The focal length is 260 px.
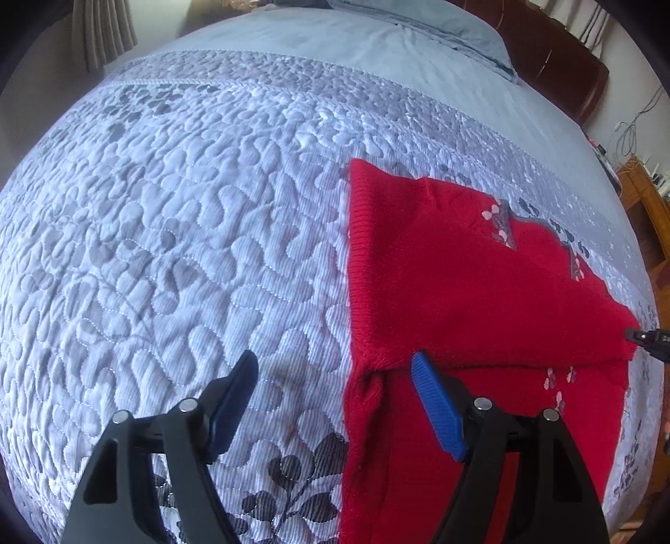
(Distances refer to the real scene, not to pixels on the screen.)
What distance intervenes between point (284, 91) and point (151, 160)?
0.585 ft

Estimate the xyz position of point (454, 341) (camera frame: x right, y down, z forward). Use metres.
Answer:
(0.080, 0.037, 0.154)

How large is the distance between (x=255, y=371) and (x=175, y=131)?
0.786 feet

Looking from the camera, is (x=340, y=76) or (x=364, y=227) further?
(x=340, y=76)

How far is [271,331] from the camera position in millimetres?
142

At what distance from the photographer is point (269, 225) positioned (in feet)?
0.559

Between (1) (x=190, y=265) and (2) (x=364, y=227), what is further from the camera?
(2) (x=364, y=227)

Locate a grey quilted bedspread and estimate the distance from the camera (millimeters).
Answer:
[176, 234], 150 millimeters

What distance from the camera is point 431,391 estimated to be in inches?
3.60

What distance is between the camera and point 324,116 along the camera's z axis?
0.785ft

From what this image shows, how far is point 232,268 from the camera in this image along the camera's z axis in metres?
0.152

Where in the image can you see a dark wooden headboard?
(557, 62)

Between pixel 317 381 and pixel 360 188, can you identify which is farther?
pixel 360 188

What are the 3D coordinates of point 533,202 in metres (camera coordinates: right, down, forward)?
(0.296, -0.123, 0.284)

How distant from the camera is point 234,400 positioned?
0.082 m

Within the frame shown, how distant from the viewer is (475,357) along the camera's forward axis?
154mm

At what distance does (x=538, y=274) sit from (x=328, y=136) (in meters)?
0.256

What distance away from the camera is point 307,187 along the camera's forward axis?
0.191 meters

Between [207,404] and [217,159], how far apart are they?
7.52 inches
